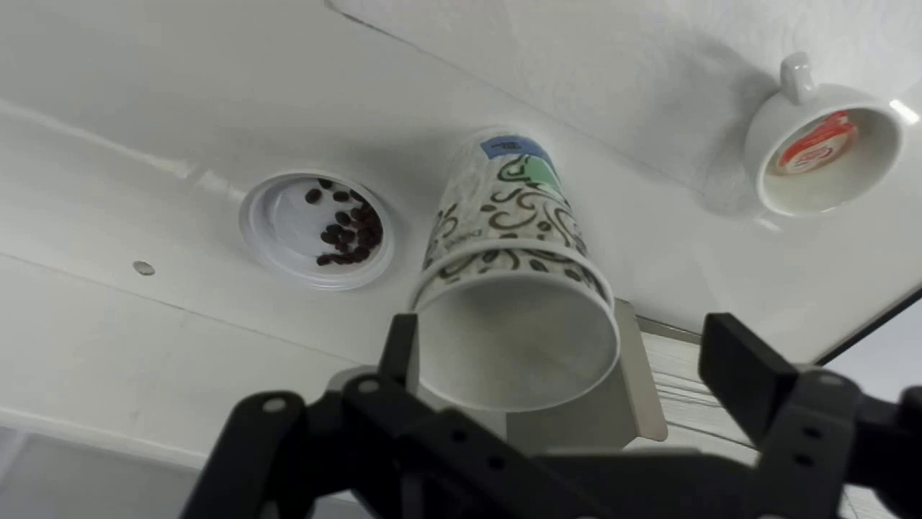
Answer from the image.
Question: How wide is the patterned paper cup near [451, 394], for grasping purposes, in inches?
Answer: 2.5 inches.

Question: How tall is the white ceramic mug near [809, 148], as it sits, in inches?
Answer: 1.9 inches.

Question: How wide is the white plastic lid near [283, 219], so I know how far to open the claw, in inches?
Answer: 3.8 inches.

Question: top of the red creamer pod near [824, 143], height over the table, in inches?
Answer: 1.6 inches.

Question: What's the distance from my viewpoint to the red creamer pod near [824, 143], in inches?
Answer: 9.9 inches.

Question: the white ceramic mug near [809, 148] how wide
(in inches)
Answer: 2.5 inches.

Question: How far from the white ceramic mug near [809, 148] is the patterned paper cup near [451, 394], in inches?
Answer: 8.1 inches.

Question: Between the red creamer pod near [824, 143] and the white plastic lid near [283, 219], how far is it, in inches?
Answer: 11.9 inches.

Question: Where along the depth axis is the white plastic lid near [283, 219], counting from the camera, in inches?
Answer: 13.3 inches.

